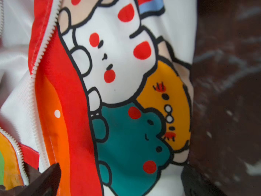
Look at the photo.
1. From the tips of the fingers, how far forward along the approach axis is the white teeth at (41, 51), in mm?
74 millimetres or so.
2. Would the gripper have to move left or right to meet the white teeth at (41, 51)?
Easy: left.
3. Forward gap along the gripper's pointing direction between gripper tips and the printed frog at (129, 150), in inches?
Still 0.5 inches.
